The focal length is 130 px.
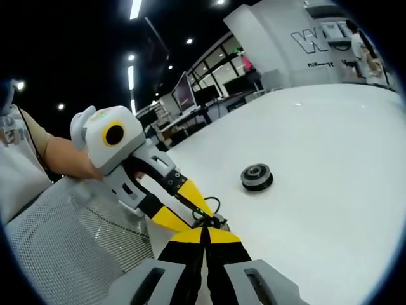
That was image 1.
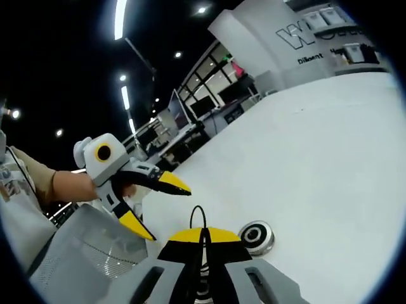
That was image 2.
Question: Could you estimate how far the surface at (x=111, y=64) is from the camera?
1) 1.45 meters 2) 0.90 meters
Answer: 1) 1.45 meters

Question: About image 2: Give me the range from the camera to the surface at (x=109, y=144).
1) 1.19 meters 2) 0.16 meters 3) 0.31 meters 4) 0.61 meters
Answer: 2) 0.16 meters

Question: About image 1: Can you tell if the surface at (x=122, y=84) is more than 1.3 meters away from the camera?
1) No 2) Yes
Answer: 2) Yes

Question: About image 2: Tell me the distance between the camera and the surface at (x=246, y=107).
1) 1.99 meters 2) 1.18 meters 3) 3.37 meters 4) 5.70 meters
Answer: 1) 1.99 meters

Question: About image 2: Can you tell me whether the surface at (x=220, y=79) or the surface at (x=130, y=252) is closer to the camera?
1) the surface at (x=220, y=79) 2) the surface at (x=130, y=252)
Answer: 2) the surface at (x=130, y=252)

